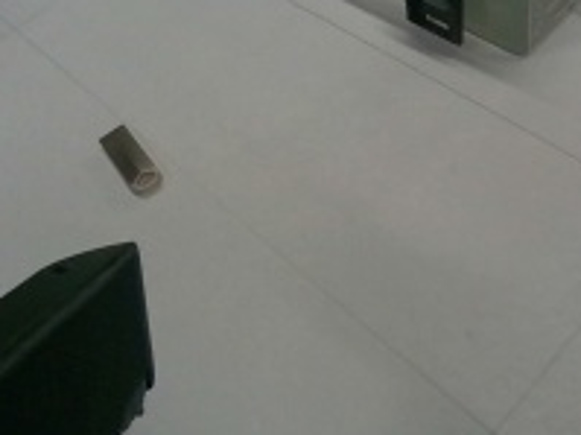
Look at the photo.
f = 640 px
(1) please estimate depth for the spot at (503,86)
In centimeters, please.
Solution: 23.4 cm, roughly.
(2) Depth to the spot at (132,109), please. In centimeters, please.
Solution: Estimated at 28.8 cm.
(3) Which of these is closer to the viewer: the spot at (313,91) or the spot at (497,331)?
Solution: The spot at (497,331), I think.
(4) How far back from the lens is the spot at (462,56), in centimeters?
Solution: 24.8 cm or so.
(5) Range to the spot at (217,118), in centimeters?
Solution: The spot at (217,118) sits about 27.0 cm away.
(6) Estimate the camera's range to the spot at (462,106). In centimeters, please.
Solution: 23.5 cm, roughly.
